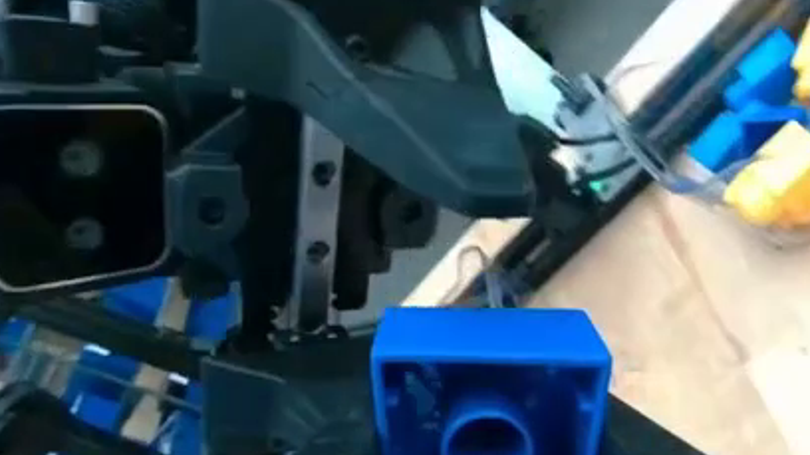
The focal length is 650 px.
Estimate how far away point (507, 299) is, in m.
0.656
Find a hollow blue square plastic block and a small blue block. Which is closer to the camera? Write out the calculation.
Hollow blue square plastic block: at (489, 376), depth ≈ 9.3 cm
Small blue block: at (719, 150), depth ≈ 46.9 cm
Compare the depths: 9.3 < 46.9
Closer to the camera: hollow blue square plastic block
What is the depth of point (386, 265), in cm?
18.4
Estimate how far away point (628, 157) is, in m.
0.583
